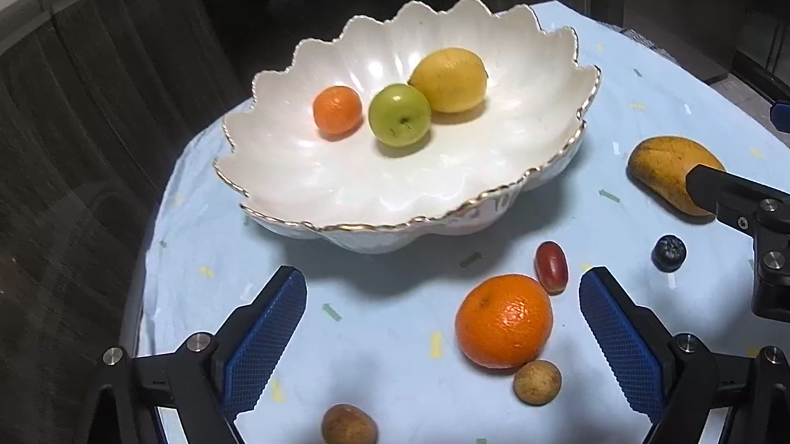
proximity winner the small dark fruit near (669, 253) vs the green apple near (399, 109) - the small dark fruit
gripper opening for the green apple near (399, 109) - 1.8 inches
